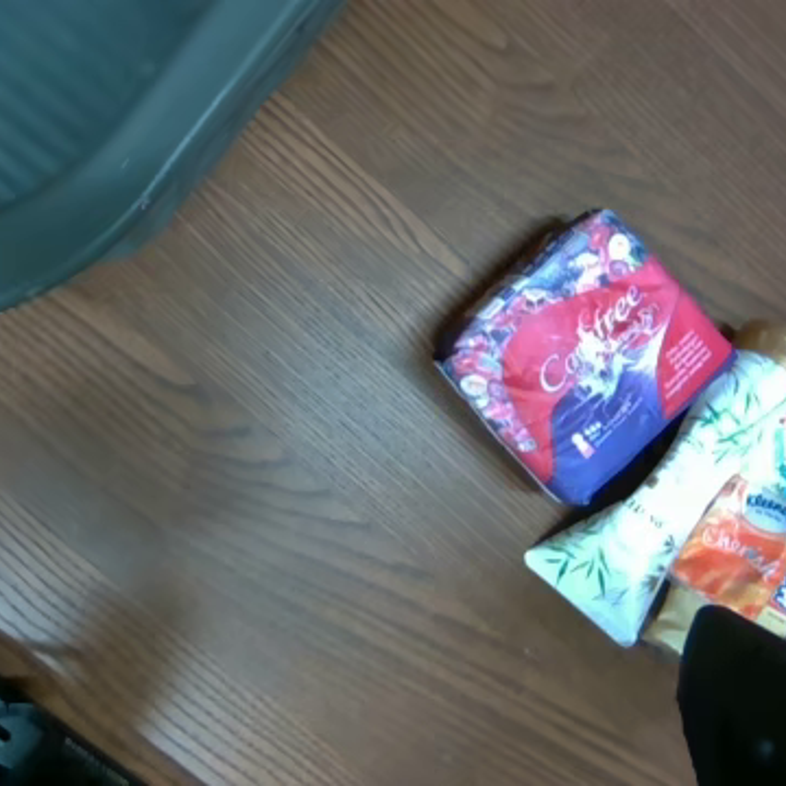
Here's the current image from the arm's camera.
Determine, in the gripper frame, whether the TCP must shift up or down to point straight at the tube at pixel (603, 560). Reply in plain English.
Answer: To aim directly at the tube at pixel (603, 560), the end effector must shift, in its own frame, down.
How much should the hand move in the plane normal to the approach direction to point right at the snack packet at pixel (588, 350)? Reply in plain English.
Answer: The gripper should go 0.157 m to the right and 0.074 m down.
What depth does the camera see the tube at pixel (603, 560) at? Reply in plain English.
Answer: Estimated at 0.409 m.
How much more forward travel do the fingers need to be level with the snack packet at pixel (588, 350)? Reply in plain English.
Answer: Approx. 0.284 m.
